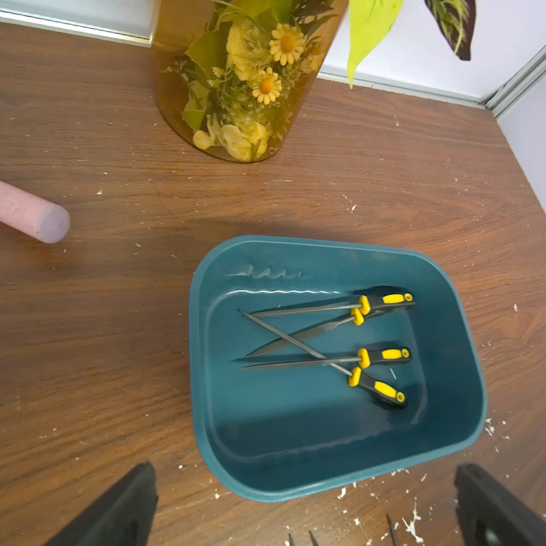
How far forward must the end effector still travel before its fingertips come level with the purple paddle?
approximately 14.2 cm
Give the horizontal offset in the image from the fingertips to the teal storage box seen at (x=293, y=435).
0.7 cm left
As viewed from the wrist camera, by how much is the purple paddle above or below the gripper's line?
5.1 cm up
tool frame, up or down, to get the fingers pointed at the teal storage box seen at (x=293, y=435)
down
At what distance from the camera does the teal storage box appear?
approximately 25.5 cm
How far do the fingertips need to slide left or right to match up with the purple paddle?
19.5 cm left
